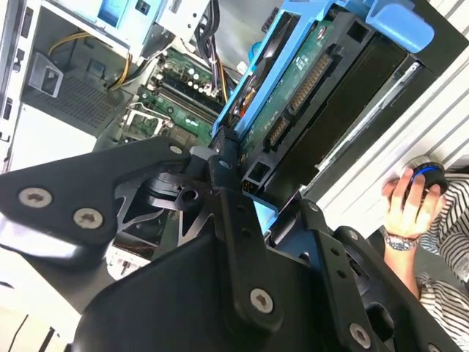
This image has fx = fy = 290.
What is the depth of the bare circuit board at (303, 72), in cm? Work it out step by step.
Real size ≈ 5.0 cm
Edges: (259, 143), (333, 26)
Apparent size = √((333 − 259)² + (143 − 26)²) = 138 px
Distance from the camera = focal length × real size ÷ apparent size = 290 × 5.0 ÷ 138 = 10.5 cm
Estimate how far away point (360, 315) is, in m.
0.073
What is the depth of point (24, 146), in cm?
32.5
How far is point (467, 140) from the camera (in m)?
0.505
